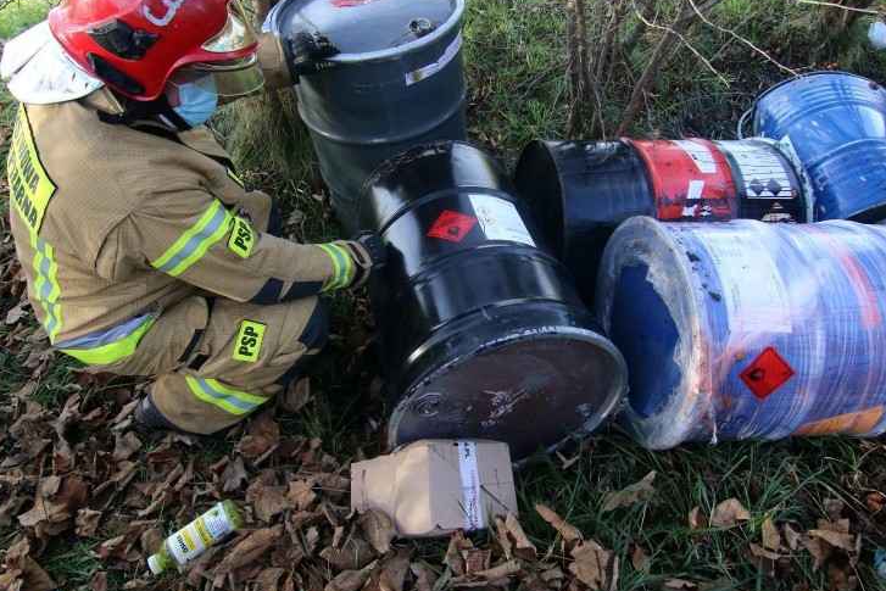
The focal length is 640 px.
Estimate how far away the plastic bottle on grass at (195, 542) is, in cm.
220.7
